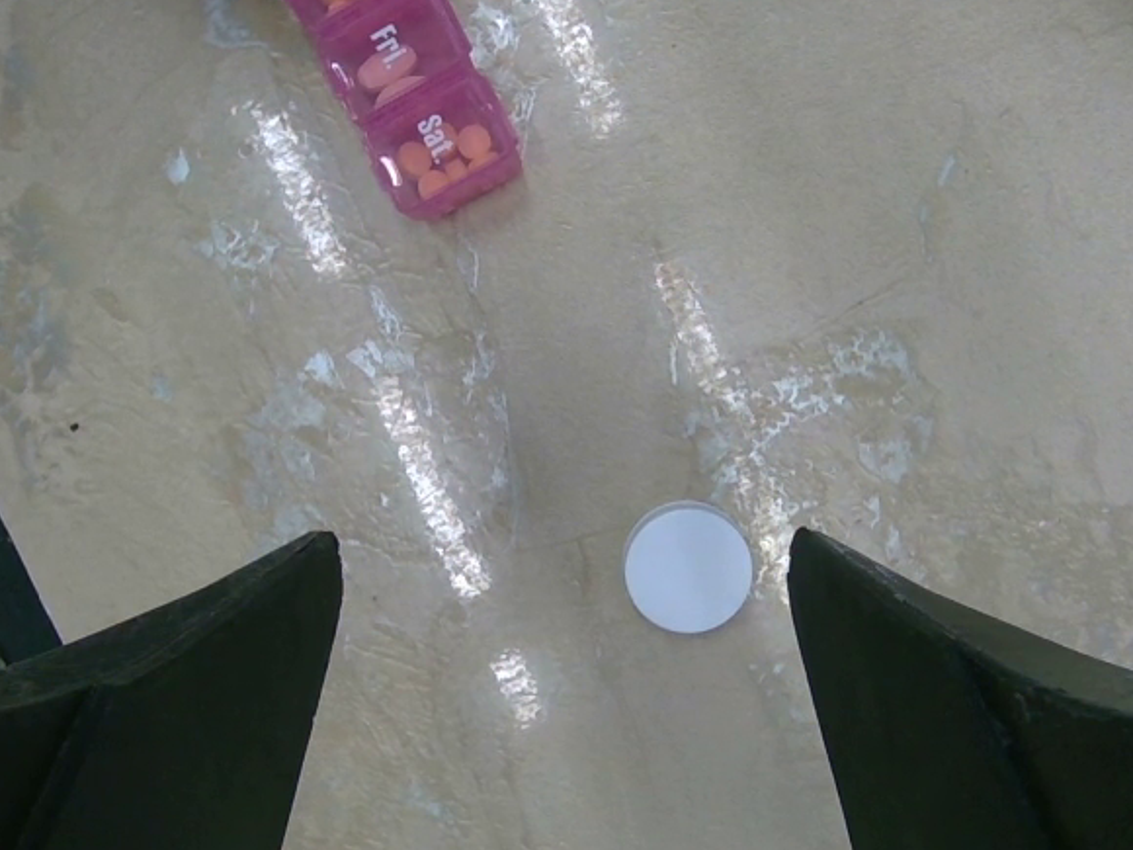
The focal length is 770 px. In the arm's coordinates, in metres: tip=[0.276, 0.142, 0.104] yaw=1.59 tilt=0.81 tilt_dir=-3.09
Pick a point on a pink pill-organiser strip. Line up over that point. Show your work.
Pink pill-organiser strip: at (391, 43)
Spot straight below the gripper: (578, 492)
Gap right in the image ≈ -0.052 m
Gap up in the image ≈ 0.130 m
Image right, in the arm's axes = (cos(yaw), sin(yaw)) = (cos(1.59), sin(1.59)) = (-0.019, 1.000)
Image up, in the arm's axes = (-sin(yaw), cos(yaw)) = (-1.000, -0.019)
Move = gap right * image right + gap up * image up = -0.052 * (-0.019, 1.000) + 0.130 * (-1.000, -0.019) = (-0.129, -0.054) m
New position = tip + move = (0.276, 0.142) + (-0.129, -0.054) = (0.147, 0.088) m
Length of the move = sqrt((-0.129)^2 + (-0.054)^2) = 0.140 m
Lined up to begin with (within 0.02 m)? 0.140 >= 0.02, so no
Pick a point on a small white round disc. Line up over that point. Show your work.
Small white round disc: at (686, 555)
Spot straight below the gripper: (578, 492)
Gap right in the image ≈ 0.034 m
Gap up in the image ≈ -0.018 m
Image right, in the arm's axes = (cos(yaw), sin(yaw)) = (cos(1.59), sin(1.59)) = (-0.019, 1.000)
Image up, in the arm's axes = (-sin(yaw), cos(yaw)) = (-1.000, -0.019)
Move = gap right * image right + gap up * image up = 0.034 * (-0.019, 1.000) + (-0.018) * (-1.000, -0.019) = (0.017, 0.034) m
New position = tip + move = (0.276, 0.142) + (0.017, 0.034) = (0.293, 0.176) m
Length of the move = sqrt(0.017^2 + 0.034^2) = 0.038 m
Lined up to begin with (within 0.02 m)? 0.038 >= 0.02, so no
